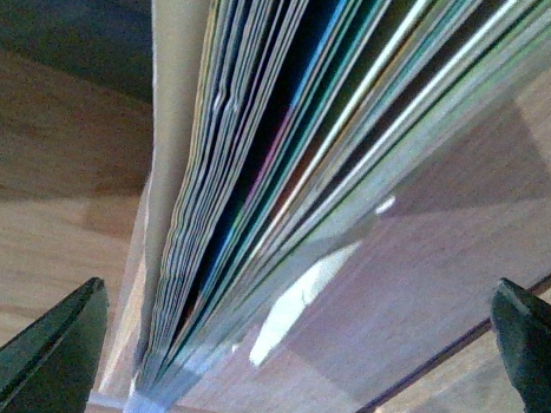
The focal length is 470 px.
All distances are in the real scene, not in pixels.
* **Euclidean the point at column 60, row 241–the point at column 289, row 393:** 18.0cm
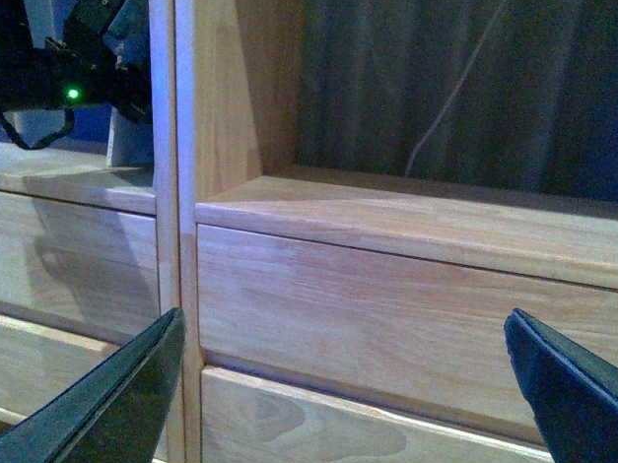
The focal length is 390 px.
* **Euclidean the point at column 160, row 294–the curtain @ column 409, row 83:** 50.4cm
